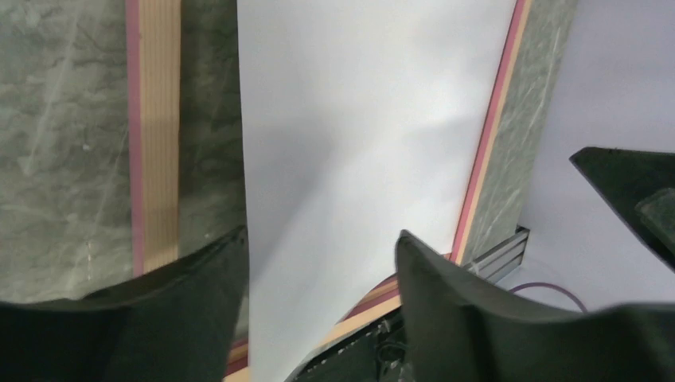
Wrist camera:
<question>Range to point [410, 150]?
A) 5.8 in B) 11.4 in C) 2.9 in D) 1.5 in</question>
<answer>B</answer>
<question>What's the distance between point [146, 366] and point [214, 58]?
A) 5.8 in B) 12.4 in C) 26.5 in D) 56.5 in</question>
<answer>A</answer>
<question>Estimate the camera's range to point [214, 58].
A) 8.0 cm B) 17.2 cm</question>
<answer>B</answer>
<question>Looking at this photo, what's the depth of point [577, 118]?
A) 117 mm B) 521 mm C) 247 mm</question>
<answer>B</answer>
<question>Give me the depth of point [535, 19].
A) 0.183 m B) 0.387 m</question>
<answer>B</answer>
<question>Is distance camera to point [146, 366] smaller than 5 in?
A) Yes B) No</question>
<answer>A</answer>
